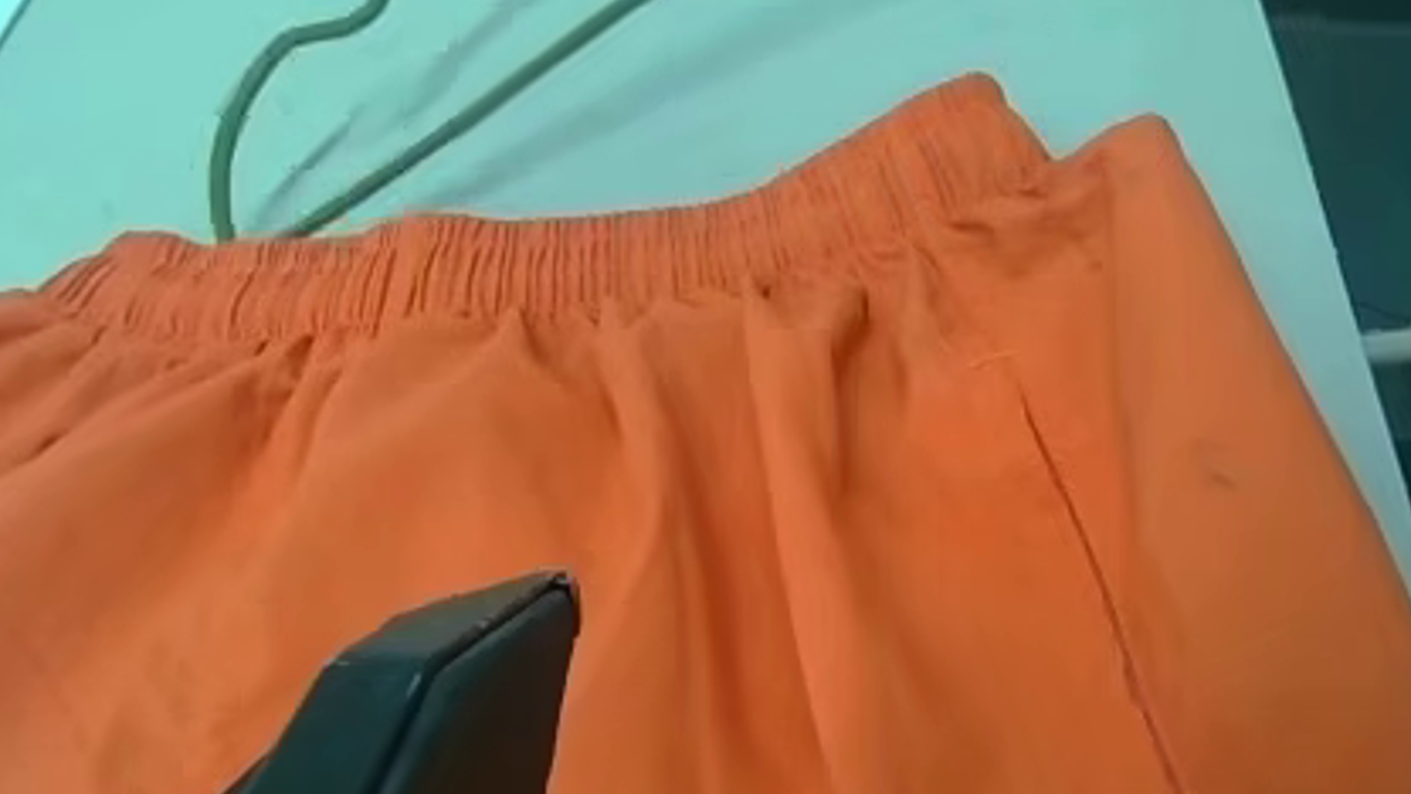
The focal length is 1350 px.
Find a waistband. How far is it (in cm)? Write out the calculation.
Position in the image: (948, 150)
Endpoints: (103, 325), (1040, 148)
Apparent size = sqrt((1040 - 103)**2 + (325 - 148)**2) = 954 px
Actual size ~ 21.0 cm
Distance from the camera = focal length * actual size / apparent size = 1350 * 21.0 / 954 = 29.7 cm
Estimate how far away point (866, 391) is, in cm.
24.3
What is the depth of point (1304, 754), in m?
0.177
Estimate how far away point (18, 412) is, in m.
0.285
